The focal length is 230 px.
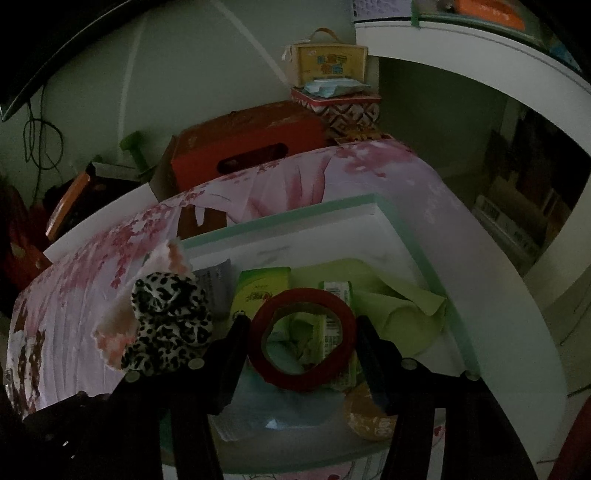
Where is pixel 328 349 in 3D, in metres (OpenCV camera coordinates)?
(0.015, 0.047, 0.113)

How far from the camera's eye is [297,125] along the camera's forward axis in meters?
0.422

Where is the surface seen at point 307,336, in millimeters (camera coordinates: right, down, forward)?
(6, 55, 160)

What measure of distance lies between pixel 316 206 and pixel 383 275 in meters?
0.108

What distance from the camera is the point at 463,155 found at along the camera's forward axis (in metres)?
0.942

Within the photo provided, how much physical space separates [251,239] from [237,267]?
1.45 inches

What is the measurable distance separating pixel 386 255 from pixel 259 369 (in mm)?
176

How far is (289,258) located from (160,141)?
24.31 inches

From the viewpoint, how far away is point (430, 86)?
0.617 m

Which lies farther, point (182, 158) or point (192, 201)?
point (182, 158)

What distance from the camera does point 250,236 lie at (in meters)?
0.253

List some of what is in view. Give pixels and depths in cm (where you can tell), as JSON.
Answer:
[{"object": "lime-green cloth", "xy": [388, 295]}, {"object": "yellow handled box", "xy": [329, 63]}, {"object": "red tape roll", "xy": [303, 340], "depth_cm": 15.9}, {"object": "green carton", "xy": [259, 292], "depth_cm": 18.4}, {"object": "pale blue cloth", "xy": [288, 410]}, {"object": "white desk", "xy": [480, 55]}]

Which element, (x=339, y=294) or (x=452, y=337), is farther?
(x=452, y=337)

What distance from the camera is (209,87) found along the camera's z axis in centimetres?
47.1

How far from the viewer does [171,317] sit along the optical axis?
129mm

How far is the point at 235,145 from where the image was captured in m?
0.408

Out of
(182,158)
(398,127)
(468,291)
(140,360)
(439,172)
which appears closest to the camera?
(140,360)

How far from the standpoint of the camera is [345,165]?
339mm
